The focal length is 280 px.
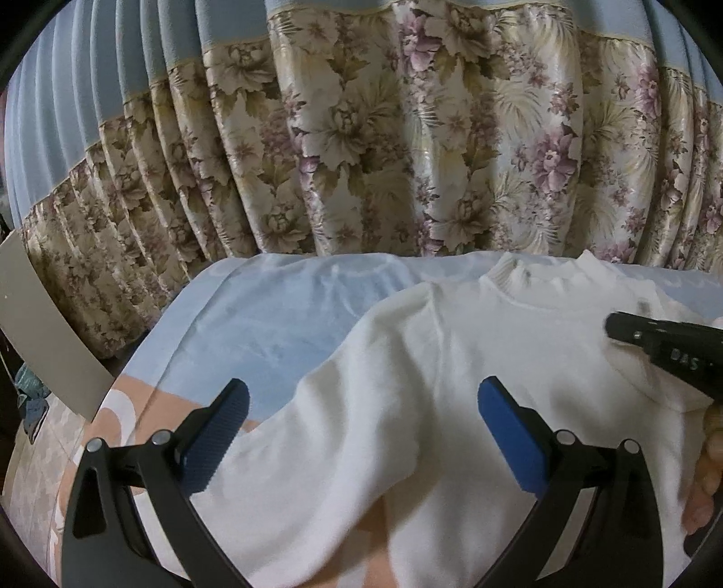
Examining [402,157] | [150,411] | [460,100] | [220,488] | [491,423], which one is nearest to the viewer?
[491,423]

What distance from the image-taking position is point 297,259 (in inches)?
14.21

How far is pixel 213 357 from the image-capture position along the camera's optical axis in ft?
0.822

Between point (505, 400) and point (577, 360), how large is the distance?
0.565 feet

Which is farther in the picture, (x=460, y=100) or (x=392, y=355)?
(x=460, y=100)

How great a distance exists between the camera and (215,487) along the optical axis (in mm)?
148

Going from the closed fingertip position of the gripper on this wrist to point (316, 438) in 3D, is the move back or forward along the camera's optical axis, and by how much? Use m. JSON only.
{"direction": "forward", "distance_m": 0.049}

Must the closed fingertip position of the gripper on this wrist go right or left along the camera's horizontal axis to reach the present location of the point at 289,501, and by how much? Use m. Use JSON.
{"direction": "left", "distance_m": 0.047}

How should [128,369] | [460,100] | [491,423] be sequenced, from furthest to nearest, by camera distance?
[460,100], [128,369], [491,423]

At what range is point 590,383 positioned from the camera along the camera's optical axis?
0.166 m

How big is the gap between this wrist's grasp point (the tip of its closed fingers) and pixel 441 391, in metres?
0.092

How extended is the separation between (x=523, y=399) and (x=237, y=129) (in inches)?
23.65

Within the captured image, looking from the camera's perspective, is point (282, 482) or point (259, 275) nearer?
point (282, 482)

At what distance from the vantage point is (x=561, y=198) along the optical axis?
0.359 metres

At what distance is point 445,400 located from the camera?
0.186 meters

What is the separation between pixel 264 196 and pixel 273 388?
452mm

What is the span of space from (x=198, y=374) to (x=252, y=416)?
0.083 m

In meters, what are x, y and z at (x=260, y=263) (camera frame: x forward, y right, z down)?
(0.363, -0.140, -0.046)

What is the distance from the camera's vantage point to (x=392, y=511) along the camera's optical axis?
131mm

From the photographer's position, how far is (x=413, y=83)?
0.348 metres

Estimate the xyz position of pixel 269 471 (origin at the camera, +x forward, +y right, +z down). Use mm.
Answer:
(160, -65, 123)

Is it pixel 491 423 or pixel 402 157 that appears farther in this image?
pixel 402 157

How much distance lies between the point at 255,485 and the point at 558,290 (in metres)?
0.339

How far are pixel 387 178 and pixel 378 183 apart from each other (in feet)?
0.074

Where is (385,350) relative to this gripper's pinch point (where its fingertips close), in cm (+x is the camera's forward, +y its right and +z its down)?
(8.2, 1.8, 0.7)

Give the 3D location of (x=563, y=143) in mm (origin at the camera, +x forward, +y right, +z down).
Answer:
(301, 316, -240)

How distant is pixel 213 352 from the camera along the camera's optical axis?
0.256m
